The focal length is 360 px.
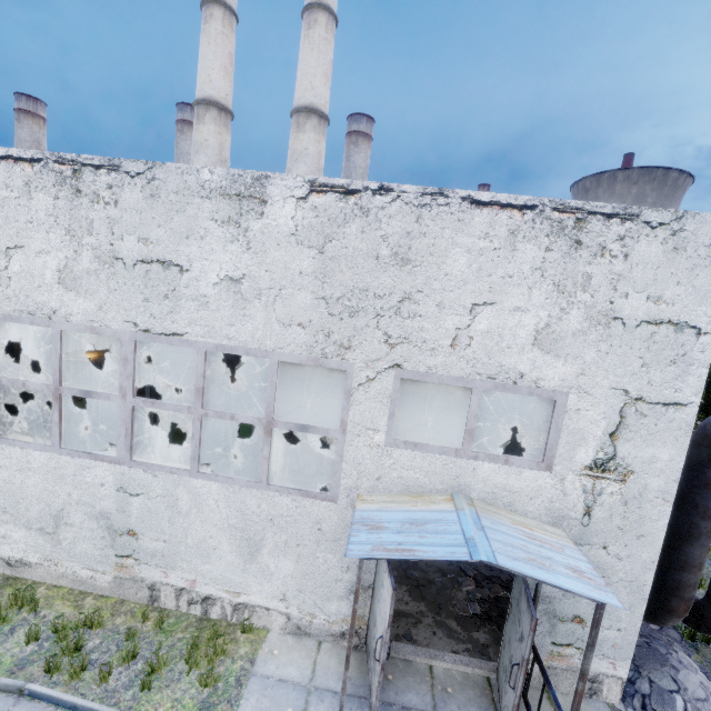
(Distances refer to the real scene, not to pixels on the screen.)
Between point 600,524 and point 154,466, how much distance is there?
7647mm

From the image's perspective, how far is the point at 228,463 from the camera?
41.0 feet

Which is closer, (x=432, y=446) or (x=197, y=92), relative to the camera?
(x=432, y=446)

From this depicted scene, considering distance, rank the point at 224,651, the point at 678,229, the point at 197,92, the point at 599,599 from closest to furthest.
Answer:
1. the point at 599,599
2. the point at 678,229
3. the point at 224,651
4. the point at 197,92

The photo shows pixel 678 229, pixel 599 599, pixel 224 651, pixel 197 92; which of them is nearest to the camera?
pixel 599 599

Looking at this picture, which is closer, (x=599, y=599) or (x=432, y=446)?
(x=599, y=599)

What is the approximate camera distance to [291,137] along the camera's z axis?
24.0m

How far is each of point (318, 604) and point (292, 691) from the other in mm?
1183

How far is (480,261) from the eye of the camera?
5395 millimetres

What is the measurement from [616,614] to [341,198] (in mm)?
8085

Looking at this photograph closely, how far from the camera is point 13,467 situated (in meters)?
6.76

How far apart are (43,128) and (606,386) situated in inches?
4589

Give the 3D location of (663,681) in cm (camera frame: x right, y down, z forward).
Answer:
(530, 561, 612)

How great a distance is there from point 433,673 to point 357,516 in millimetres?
3483

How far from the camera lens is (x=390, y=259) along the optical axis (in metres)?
5.53

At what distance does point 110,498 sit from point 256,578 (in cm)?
309

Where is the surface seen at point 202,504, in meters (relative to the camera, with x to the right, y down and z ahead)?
(-2.76, 2.70, 6.42)

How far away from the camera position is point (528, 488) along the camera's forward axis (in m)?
5.75

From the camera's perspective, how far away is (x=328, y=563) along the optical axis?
630 cm

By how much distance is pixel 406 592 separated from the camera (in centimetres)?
775

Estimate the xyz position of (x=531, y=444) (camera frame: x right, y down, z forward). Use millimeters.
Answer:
(5193, 2637, 10484)

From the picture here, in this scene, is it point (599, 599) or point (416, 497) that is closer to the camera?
point (599, 599)

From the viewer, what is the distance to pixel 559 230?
17.1 ft
